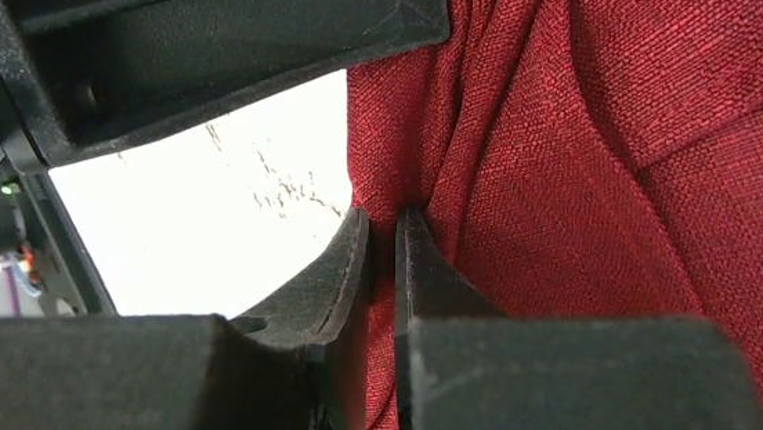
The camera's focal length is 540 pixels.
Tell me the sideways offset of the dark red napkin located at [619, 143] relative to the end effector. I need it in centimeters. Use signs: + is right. 4.8
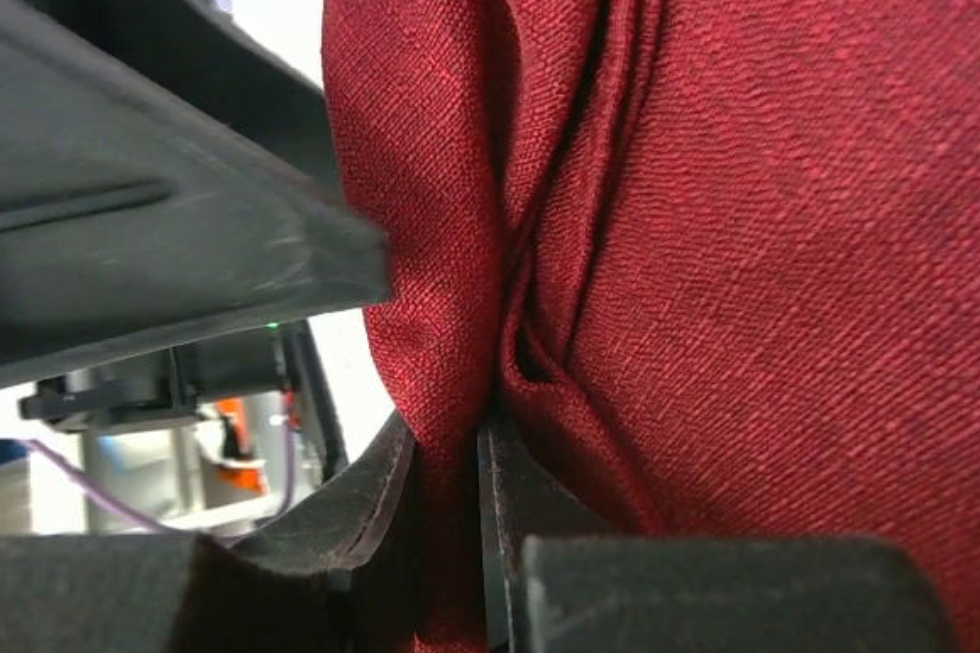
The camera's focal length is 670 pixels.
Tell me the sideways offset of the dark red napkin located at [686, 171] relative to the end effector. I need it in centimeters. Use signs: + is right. 3.5
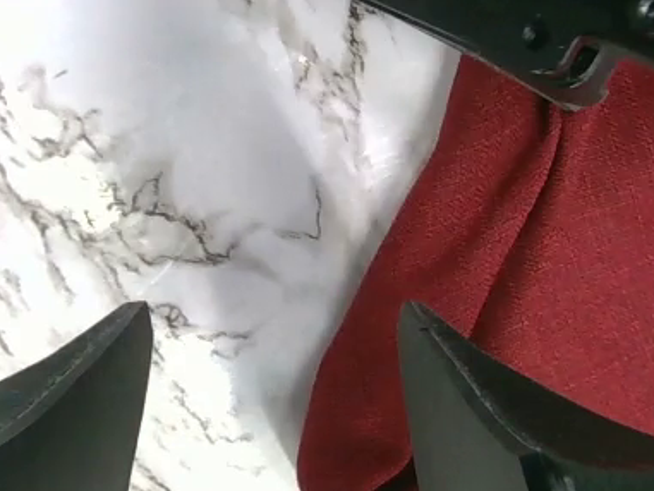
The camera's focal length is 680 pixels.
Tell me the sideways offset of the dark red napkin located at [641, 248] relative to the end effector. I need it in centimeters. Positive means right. 10.4
